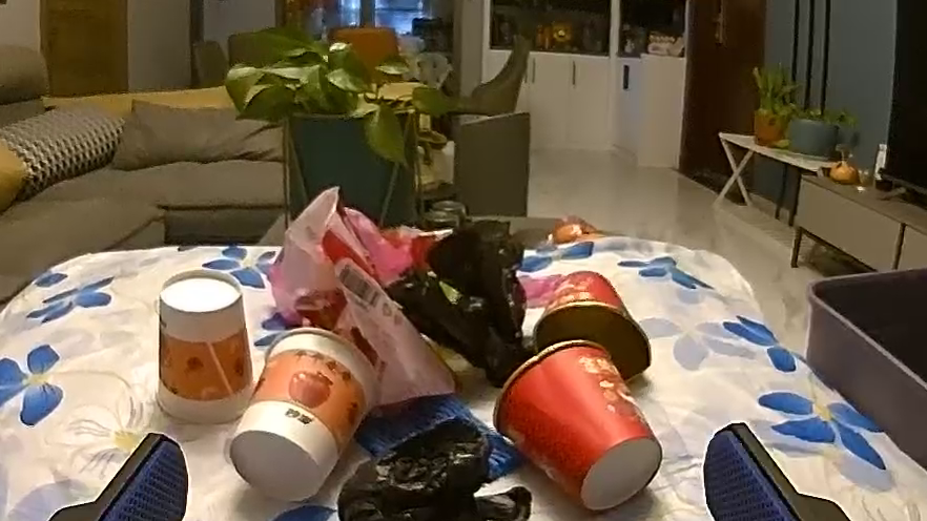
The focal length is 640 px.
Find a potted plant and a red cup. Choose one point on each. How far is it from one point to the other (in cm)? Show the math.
Potted plant: at (778, 92), depth ≈ 277.1 cm
Red cup: at (568, 410), depth ≈ 33.2 cm
Gap across the image ≈ 180.7 cm
Depth gap = 277.1 - 33.2 = 243.9 cm
Distance = √(gap across the image² + depth gap²) = √(180.7² + 243.9²) = 303.5 cm
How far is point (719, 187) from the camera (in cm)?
377.9
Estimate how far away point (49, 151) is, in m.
1.78
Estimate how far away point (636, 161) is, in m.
4.73
